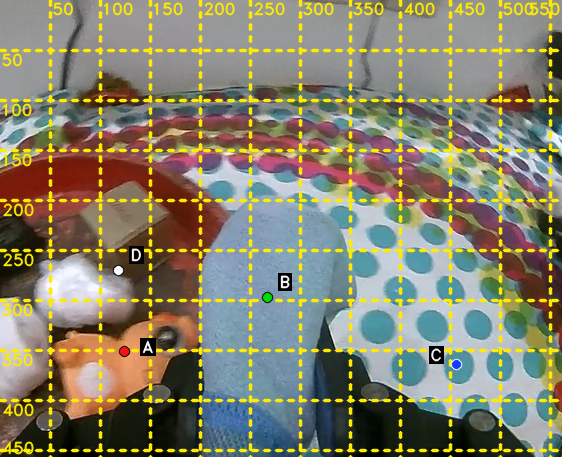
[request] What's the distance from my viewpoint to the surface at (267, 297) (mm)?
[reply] approximately 102mm
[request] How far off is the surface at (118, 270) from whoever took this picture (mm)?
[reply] approximately 210mm
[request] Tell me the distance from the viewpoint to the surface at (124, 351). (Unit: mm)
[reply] approximately 154mm
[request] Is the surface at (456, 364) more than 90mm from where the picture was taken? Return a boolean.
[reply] true
